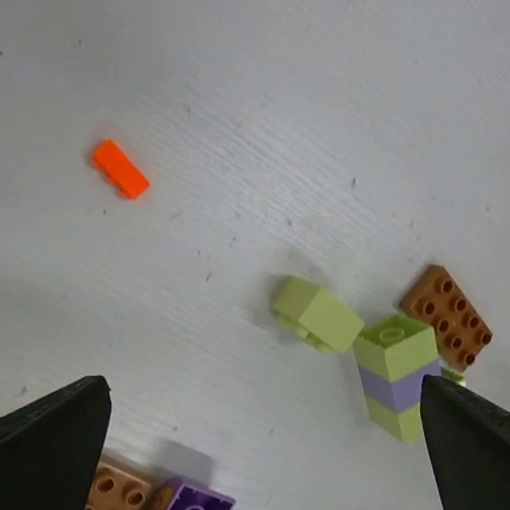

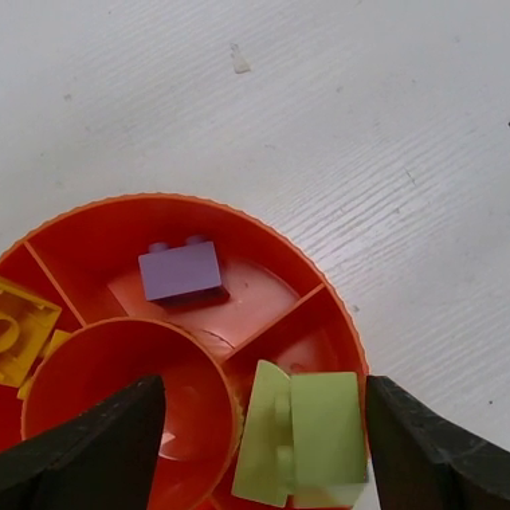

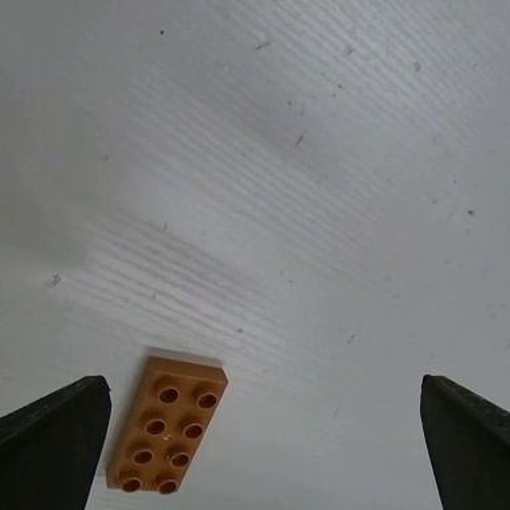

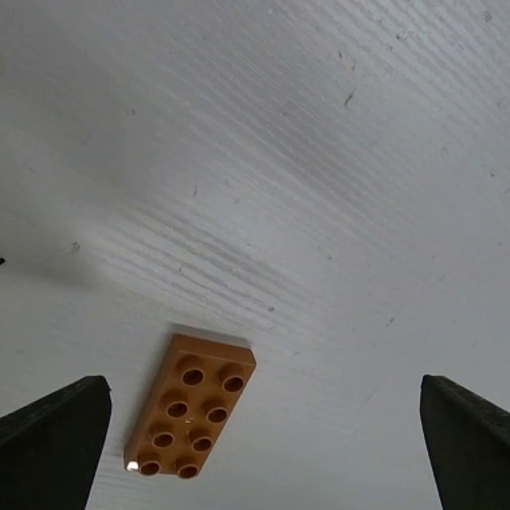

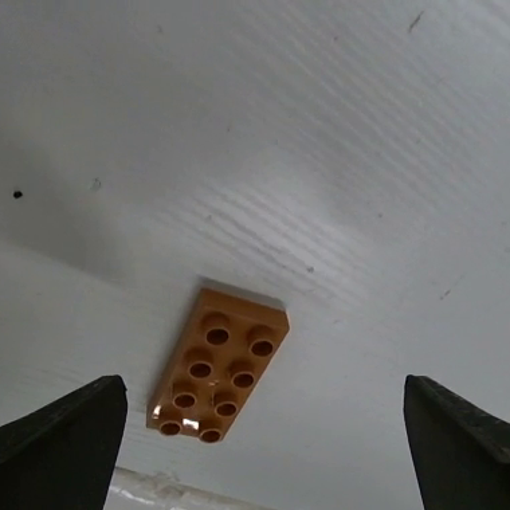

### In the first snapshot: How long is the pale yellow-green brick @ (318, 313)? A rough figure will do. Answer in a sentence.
A ruler laid along the pale yellow-green brick @ (318, 313) would read about 45mm.

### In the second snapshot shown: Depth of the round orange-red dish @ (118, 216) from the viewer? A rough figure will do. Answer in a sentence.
The image puts the round orange-red dish @ (118, 216) at a depth of 187mm.

